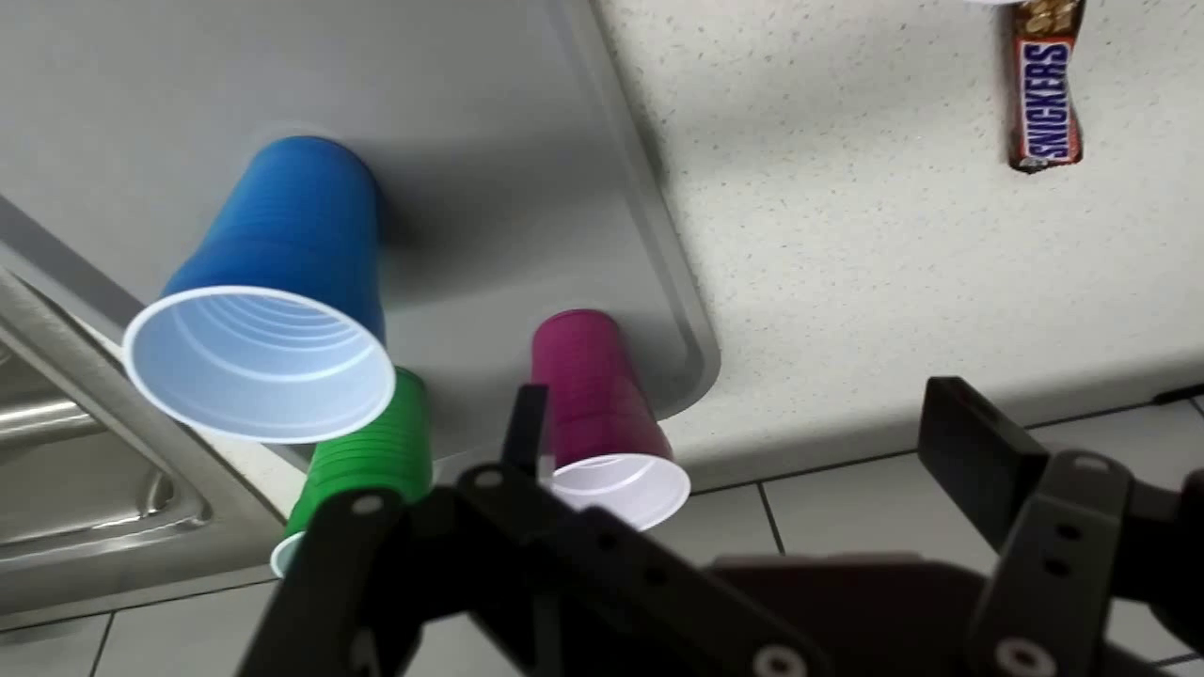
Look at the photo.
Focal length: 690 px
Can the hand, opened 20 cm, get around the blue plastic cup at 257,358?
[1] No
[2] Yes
2
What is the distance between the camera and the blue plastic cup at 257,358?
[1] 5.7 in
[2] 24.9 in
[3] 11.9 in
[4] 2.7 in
3
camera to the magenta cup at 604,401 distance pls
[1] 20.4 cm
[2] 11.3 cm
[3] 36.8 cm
3
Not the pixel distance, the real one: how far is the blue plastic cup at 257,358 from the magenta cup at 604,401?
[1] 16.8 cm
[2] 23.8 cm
1
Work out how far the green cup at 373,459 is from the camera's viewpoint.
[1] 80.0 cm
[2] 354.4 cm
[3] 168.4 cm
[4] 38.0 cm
4
